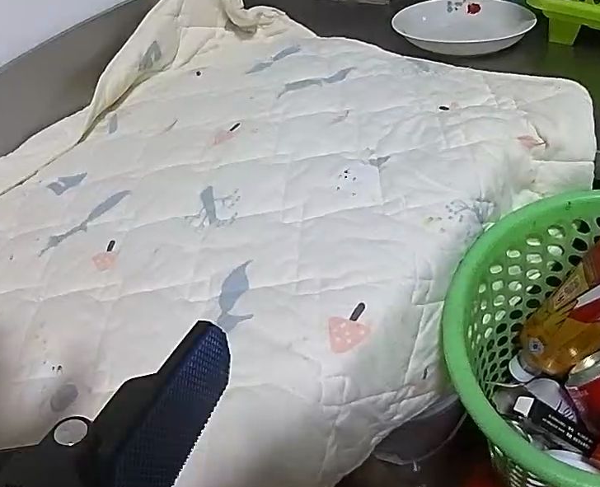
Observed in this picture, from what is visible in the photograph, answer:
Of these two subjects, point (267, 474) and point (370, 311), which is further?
point (370, 311)

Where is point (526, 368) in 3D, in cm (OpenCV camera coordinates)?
(20.6, 12.3, 43.5)

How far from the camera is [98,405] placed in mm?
294

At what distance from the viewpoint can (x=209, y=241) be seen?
383 millimetres

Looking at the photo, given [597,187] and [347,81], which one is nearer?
[597,187]

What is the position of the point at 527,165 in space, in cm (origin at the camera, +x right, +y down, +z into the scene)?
(18.7, -6.4, 38.6)

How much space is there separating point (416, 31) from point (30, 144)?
516 mm

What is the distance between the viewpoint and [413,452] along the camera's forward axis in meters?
0.790

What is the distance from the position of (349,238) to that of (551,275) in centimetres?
20.9

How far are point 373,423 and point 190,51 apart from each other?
0.567 meters

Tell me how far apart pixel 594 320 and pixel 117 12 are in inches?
26.24

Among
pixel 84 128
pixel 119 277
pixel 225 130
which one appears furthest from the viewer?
pixel 84 128

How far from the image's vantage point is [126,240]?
1.334 feet

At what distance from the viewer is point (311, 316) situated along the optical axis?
0.309 m

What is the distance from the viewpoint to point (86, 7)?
59.1cm

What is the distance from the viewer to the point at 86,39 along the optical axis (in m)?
0.591

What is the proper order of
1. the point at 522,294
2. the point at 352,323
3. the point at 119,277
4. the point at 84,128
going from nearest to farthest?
the point at 352,323, the point at 119,277, the point at 522,294, the point at 84,128

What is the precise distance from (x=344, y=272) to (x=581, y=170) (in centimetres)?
22.5

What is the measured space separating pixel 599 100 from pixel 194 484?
1.598 feet

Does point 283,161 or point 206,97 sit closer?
point 283,161

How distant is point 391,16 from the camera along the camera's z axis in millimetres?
703

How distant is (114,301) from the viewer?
358 mm

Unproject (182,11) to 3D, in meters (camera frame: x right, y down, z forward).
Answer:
(-0.179, -0.313, 0.647)
